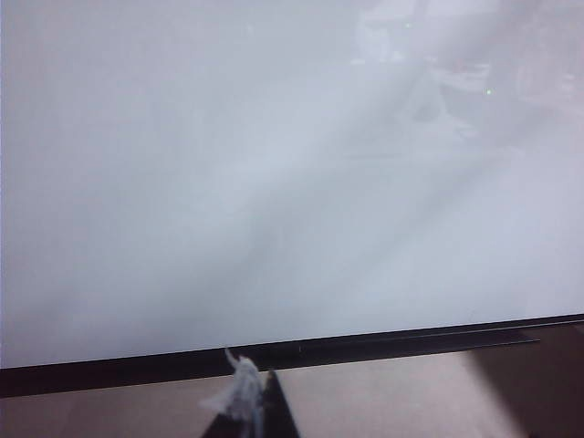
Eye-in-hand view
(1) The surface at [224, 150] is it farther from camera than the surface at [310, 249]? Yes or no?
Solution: no
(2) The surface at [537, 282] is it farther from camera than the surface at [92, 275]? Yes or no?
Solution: yes
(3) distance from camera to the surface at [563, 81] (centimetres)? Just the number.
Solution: 38.4
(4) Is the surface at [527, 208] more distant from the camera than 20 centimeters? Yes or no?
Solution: yes
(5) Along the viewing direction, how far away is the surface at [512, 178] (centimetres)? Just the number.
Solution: 42.2
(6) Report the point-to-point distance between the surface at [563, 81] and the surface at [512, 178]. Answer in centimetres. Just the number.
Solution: 9.8
